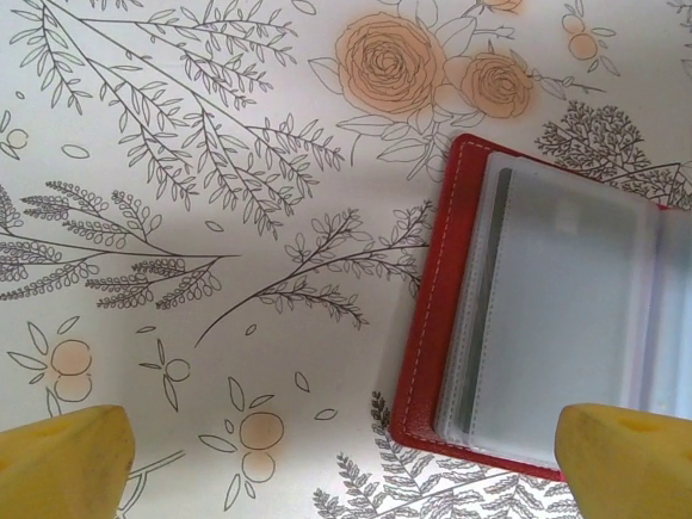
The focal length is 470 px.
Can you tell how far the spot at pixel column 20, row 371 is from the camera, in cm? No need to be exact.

Approx. 13 cm.

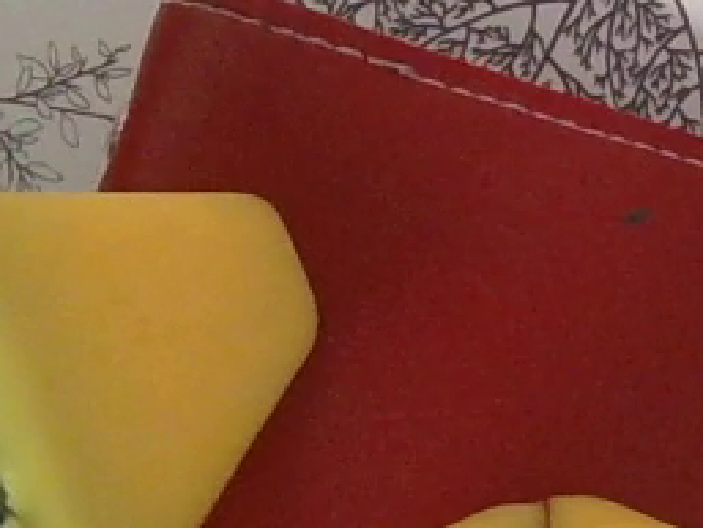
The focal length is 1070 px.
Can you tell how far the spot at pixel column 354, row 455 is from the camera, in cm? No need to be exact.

Approx. 13 cm.

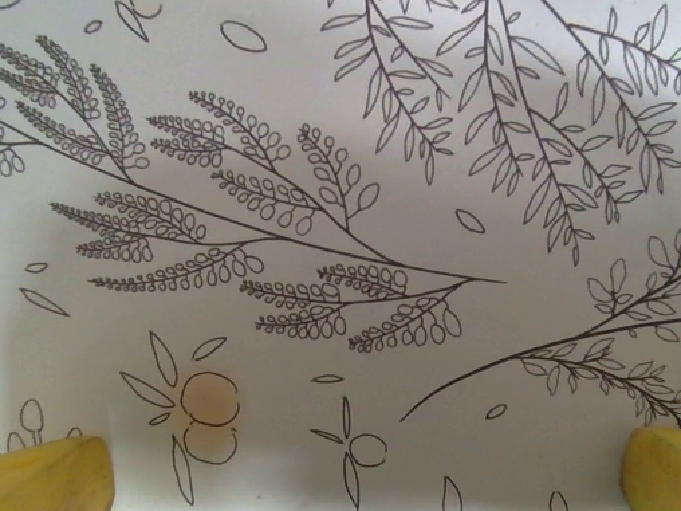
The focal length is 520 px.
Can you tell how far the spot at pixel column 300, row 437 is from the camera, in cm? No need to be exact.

Approx. 9 cm.

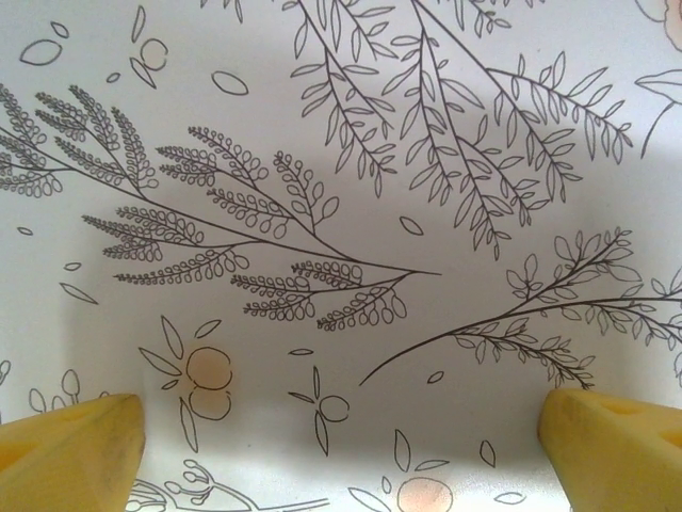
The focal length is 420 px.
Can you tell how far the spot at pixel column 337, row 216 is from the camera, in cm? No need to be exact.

Approx. 9 cm.

